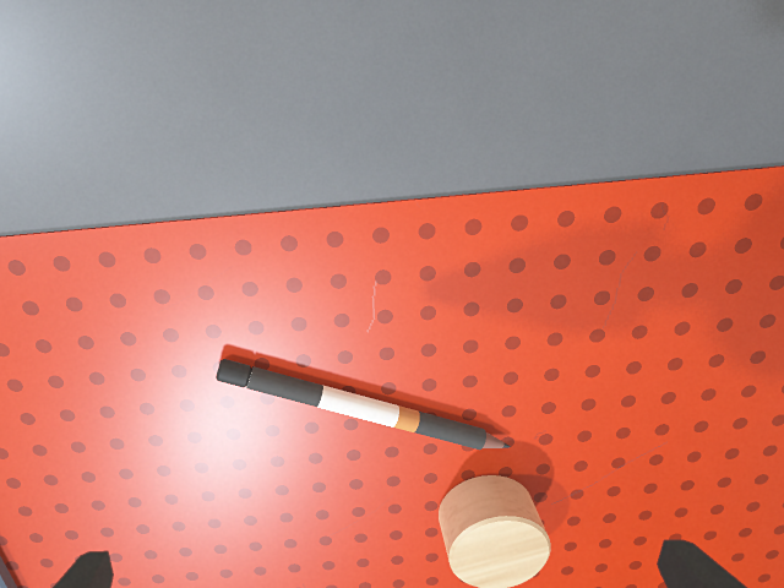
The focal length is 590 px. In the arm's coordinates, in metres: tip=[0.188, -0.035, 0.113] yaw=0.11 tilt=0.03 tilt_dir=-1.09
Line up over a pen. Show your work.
Pen: pixel (355, 406)
Spot straight below the gripper: (350, 289)
Offset right in the picture ≈ 0.002 m
Offset up in the picture ≈ -0.045 m
Picture right, in the arm's axes = (cos(yaw), sin(yaw)) = (cos(0.11), sin(0.11)) = (0.994, 0.110)
Picture up, in the arm's axes = (-sin(yaw), cos(yaw)) = (-0.110, 0.994)
Move = offset right * picture right + offset up * picture up = 0.002 * (0.994, 0.110) + (-0.045) * (-0.110, 0.994) = (0.007, -0.045) m
Goal = tip + move = (0.188, -0.035) + (0.007, -0.045) = (0.195, -0.080) m
Distance to move = sqrt(0.007^2 + (-0.045)^2) = 0.046 m
Lined up to begin with (within 0.02 m)? 0.046 >= 0.02, so no
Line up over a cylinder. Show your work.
Cylinder: pixel (493, 532)
Spot straight below the gripper: (350, 289)
Offset right in the picture ≈ 0.054 m
Offset up in the picture ≈ -0.094 m
Picture right, in the arm's axes = (cos(yaw), sin(yaw)) = (cos(0.11), sin(0.11)) = (0.994, 0.110)
Picture up, in the arm's axes = (-sin(yaw), cos(yaw)) = (-0.110, 0.994)
Move = offset right * picture right + offset up * picture up = 0.054 * (0.994, 0.110) + (-0.094) * (-0.110, 0.994) = (0.064, -0.087) m
Goal = tip + move = (0.188, -0.035) + (0.064, -0.087) = (0.252, -0.122) m
Distance to move = sqrt(0.064^2 + (-0.087)^2) = 0.108 m
Lined up to begin with (within 0.02 m)? 0.108 >= 0.02, so no
